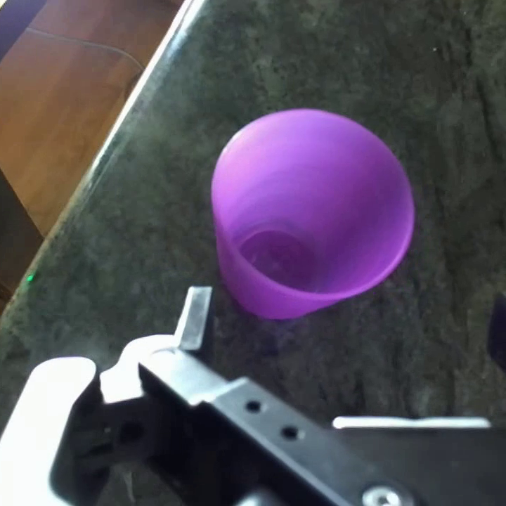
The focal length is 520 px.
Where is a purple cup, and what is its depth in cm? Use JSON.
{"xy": [313, 209], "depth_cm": 25.3}
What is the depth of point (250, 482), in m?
0.084
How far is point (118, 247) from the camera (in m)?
0.259
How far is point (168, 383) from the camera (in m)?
0.106
